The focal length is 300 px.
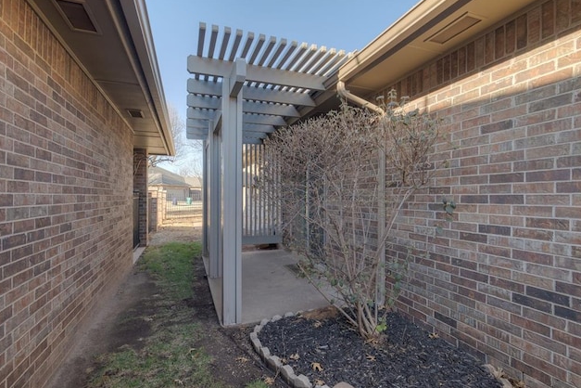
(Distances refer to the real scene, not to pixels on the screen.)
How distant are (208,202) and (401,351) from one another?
4.16 meters

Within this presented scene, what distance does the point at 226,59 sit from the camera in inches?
148

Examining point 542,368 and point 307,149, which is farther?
point 307,149

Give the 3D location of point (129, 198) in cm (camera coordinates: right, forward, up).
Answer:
(-340, 623, -9)

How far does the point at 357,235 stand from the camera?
3768 mm

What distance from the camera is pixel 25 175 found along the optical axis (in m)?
2.15

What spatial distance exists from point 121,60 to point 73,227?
5.90 ft

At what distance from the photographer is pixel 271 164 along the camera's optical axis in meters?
5.21

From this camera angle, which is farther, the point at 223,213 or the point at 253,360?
the point at 223,213

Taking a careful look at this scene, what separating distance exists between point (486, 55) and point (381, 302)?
2.85 meters

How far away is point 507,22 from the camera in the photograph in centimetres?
245

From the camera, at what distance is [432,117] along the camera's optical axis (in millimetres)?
3171

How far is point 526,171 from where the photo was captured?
2255 millimetres

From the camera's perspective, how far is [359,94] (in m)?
4.28

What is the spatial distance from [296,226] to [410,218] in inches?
78.8

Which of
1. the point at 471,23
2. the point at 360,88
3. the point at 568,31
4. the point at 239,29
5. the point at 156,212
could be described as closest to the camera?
the point at 568,31

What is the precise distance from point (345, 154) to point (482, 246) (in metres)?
1.45

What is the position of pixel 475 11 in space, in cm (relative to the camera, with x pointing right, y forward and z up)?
(148, 236, 145)

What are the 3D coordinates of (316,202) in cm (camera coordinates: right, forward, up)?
(27, 307, -9)

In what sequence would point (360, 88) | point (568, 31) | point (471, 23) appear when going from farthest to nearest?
point (360, 88) → point (471, 23) → point (568, 31)

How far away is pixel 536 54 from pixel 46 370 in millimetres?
4609

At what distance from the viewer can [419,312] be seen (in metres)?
3.23
